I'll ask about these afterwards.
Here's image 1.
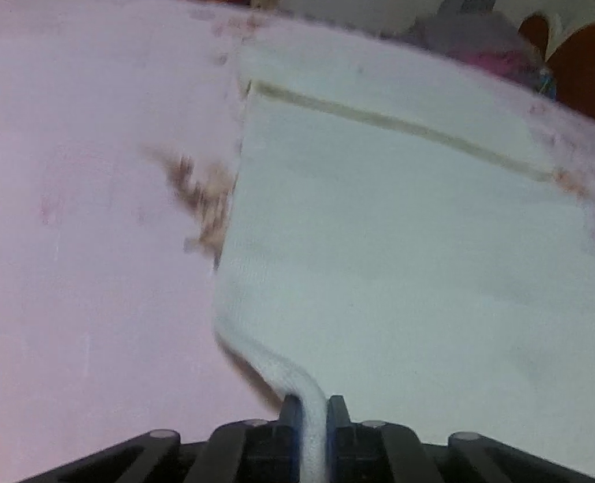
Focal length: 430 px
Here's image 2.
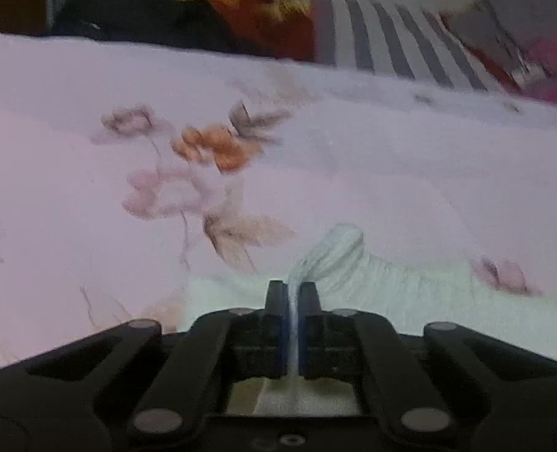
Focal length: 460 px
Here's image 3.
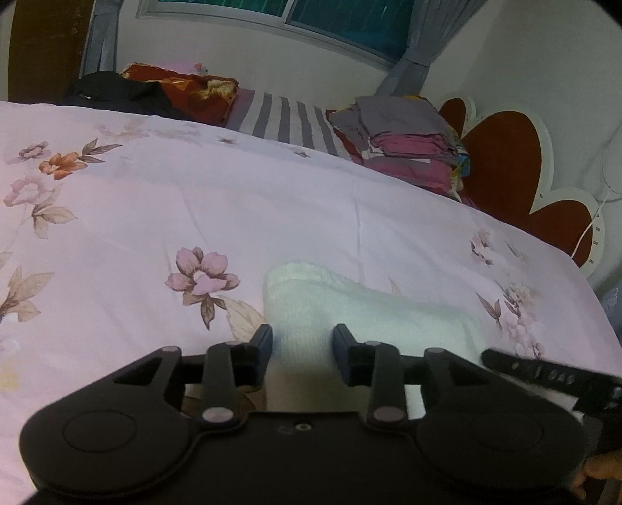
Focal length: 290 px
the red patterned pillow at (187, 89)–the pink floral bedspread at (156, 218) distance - 1007 millimetres
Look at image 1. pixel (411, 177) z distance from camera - 354 millimetres
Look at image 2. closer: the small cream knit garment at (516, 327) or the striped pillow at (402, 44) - the small cream knit garment
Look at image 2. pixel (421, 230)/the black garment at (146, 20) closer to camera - pixel (421, 230)
